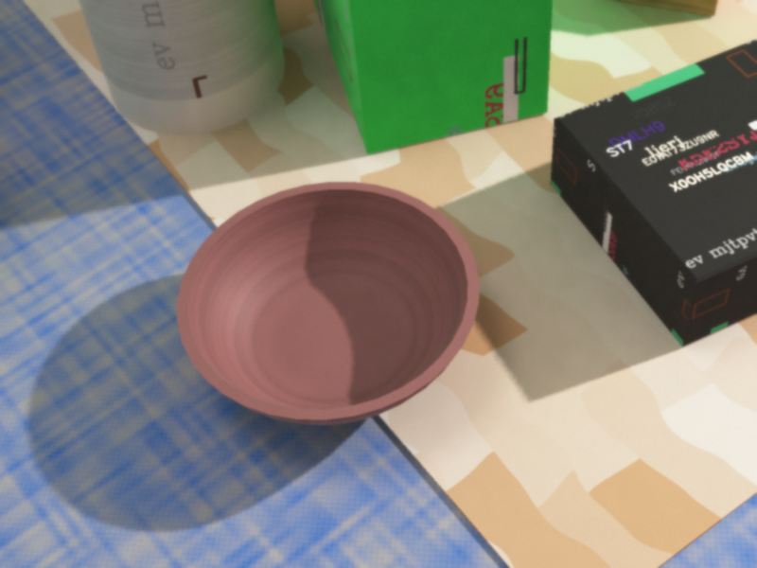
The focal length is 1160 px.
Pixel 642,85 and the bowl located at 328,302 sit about 11.0cm from each other.
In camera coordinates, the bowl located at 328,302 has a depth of 32.5cm.
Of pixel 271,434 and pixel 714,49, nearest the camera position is pixel 271,434.
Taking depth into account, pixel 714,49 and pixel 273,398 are 19.5cm apart.
